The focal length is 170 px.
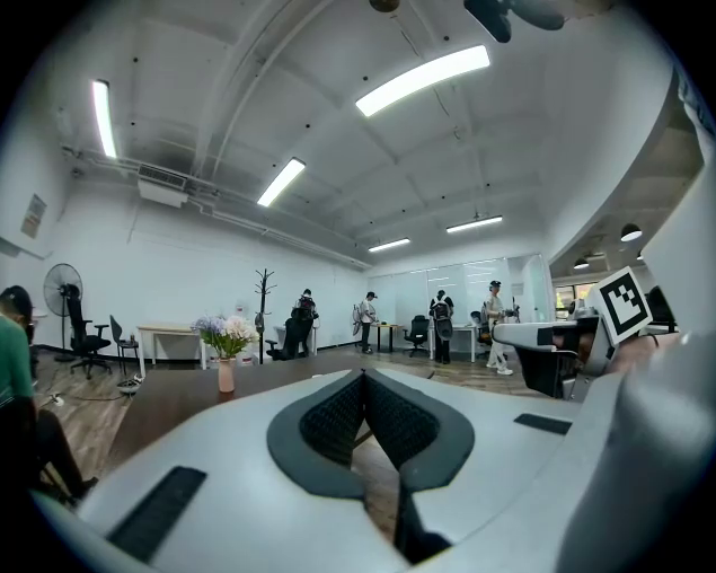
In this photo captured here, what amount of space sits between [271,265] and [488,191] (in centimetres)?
494.3

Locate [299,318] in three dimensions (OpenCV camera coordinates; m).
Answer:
(-0.784, 0.431, 2.196)

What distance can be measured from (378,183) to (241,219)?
2667mm

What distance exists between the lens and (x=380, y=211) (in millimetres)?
4052

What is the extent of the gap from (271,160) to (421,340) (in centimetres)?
469.5

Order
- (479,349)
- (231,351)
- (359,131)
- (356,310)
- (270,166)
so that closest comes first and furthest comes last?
(231,351) → (359,131) → (270,166) → (479,349) → (356,310)

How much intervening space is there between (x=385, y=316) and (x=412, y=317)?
852mm

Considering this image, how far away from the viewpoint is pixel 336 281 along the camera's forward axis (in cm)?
489.3

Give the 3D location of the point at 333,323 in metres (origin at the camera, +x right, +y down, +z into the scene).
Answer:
(-0.682, 1.010, 4.605)

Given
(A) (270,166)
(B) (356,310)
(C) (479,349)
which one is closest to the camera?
(A) (270,166)

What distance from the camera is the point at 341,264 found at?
5114 mm

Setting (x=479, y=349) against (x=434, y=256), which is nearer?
(x=479, y=349)

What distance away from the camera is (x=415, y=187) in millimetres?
3163

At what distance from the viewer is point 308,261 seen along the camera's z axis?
13.836 ft

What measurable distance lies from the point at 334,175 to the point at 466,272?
377.3 cm

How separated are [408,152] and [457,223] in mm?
2614

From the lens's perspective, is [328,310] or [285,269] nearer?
[285,269]

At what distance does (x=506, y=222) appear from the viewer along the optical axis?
10.849 ft

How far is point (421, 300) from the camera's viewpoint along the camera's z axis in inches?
177.01

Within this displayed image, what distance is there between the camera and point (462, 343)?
11.660 feet

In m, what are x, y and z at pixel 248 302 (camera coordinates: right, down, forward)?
(-2.131, 0.321, 2.999)

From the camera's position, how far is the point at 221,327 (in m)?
0.481
